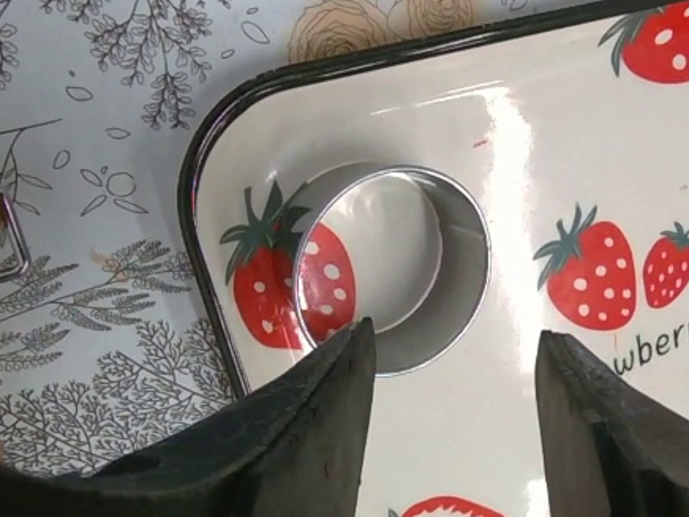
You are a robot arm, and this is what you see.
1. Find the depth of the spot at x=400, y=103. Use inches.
Depth: 9.6 in.
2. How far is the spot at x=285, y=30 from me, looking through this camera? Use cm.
The depth is 23.3 cm.
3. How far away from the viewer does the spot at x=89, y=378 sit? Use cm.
About 23.9 cm from the camera.
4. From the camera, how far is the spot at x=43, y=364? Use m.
0.234 m or so.
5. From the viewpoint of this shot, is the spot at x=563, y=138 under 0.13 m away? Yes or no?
No.
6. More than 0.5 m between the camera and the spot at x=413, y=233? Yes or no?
No.
